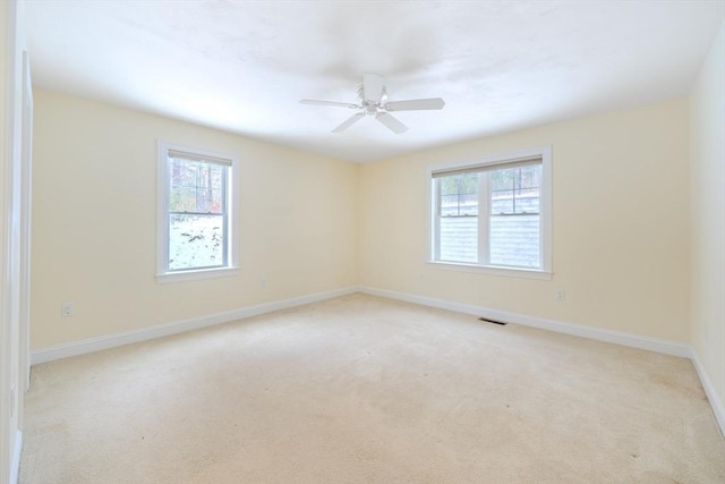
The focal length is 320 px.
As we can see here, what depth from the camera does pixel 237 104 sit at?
3.20 m

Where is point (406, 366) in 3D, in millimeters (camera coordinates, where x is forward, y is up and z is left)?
(2814, -1107, -387)

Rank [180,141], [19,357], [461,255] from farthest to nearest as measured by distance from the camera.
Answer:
[461,255]
[180,141]
[19,357]

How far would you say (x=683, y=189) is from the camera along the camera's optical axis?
303 centimetres

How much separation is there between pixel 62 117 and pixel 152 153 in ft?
2.46

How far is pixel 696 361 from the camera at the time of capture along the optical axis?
2.78 m

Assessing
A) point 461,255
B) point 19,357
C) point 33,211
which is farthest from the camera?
point 461,255

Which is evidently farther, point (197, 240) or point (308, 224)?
point (308, 224)

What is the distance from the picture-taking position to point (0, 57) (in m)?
1.20

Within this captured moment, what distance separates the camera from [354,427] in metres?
1.94

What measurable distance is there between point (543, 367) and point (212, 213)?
4.04 metres

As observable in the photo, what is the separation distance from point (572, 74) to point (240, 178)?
150 inches

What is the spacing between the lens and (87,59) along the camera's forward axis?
2383mm

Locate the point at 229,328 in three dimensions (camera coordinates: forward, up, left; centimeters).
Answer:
(388, -106, 163)

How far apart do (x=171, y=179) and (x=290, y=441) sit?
3.25m

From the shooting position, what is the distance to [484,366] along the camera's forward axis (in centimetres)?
282

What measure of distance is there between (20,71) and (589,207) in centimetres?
474

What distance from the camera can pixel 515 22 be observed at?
6.45ft

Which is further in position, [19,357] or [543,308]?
[543,308]

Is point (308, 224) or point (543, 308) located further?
point (308, 224)

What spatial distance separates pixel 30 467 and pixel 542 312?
14.9 feet

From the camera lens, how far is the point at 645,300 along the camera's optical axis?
3.24m

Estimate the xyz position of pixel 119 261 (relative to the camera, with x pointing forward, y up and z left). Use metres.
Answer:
(3.29, -0.20, 2.52)
